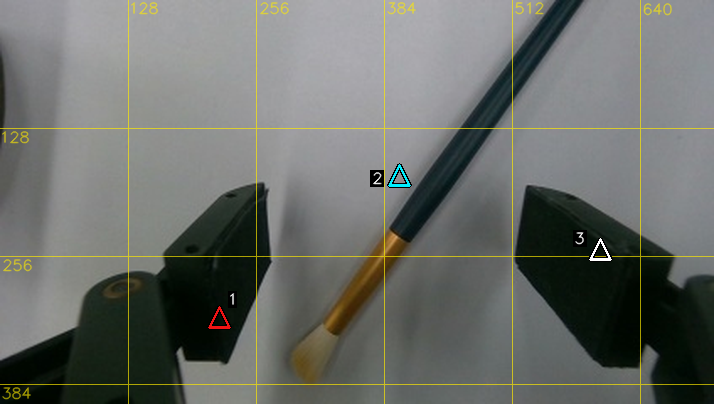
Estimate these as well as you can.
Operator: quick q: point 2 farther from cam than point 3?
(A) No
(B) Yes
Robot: (B) Yes
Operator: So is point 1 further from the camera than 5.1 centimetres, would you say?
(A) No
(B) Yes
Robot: (B) Yes
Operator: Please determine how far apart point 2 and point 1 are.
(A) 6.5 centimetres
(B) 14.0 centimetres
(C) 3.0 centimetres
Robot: (A) 6.5 centimetres
